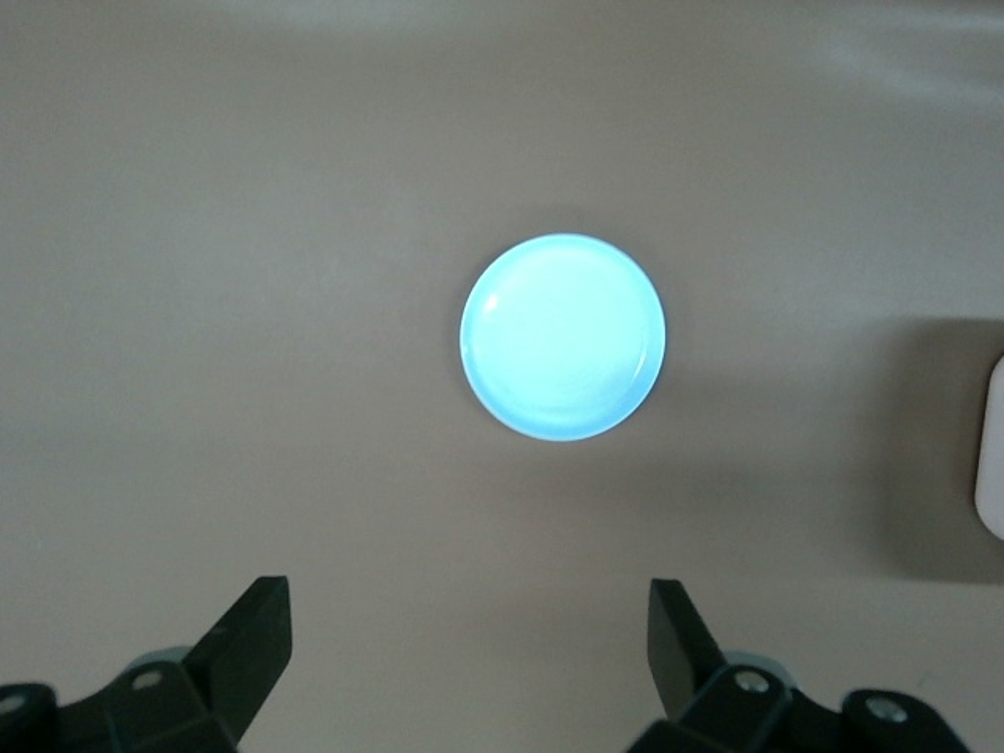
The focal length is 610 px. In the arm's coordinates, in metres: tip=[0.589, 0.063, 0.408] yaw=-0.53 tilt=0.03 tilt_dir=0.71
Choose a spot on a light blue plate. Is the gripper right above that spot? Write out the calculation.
Light blue plate: at (562, 325)
Spot straight below the gripper: (492, 423)
Error right in the picture ~ 0.067 m
Error up in the picture ~ 0.090 m
Picture right, in the arm's axes = (cos(yaw), sin(yaw)) = (cos(-0.53), sin(-0.53)) = (0.863, -0.506)
Picture up, in the arm's axes = (-sin(yaw), cos(yaw)) = (0.506, 0.863)
Move = error right * picture right + error up * picture up = 0.067 * (0.863, -0.506) + 0.090 * (0.506, 0.863) = (0.103, 0.044) m
New position = tip + move = (0.589, 0.063) + (0.103, 0.044) = (0.692, 0.107) m
Distance to move = sqrt(0.103**2 + 0.044**2) = 0.112 m
Lined up (within 0.02 m)? 0.112 >= 0.02, so no
